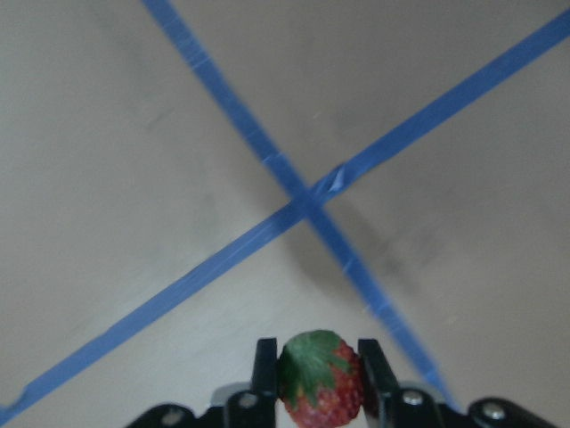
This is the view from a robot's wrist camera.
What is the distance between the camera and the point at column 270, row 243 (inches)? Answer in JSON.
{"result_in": 7.6}
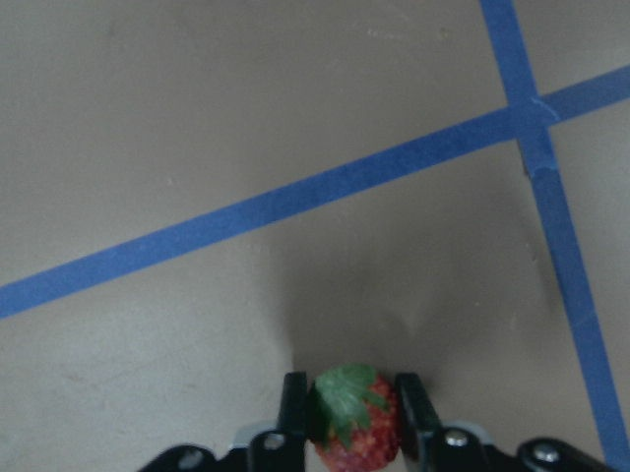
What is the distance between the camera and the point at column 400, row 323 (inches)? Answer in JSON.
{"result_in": 6.1}
